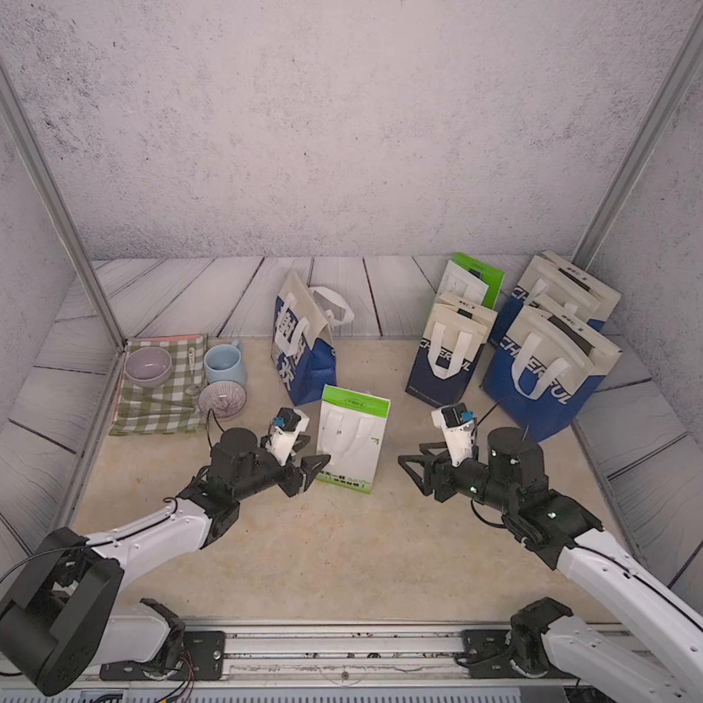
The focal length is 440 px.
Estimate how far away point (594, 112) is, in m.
0.838
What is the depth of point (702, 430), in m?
0.764
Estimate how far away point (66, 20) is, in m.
0.733
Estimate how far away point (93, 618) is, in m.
0.429
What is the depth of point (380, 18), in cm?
73.3
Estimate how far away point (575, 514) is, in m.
0.561
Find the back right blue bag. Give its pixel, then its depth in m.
(539, 375), 0.946 m
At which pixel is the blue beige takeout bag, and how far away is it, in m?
(549, 275), 1.011 m
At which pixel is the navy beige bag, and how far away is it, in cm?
(458, 325), 91.1 cm
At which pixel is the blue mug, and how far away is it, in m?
(223, 361), 1.124 m
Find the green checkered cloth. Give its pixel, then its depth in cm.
(172, 407), 108.7 cm
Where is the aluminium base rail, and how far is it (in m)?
(409, 655), 0.758 m
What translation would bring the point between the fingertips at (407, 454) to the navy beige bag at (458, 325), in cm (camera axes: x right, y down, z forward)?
13.5, -24.0, 13.4
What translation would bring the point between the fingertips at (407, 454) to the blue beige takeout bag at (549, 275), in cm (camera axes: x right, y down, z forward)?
37.5, -36.5, 23.4
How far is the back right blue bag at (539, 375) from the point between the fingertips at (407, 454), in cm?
38.6
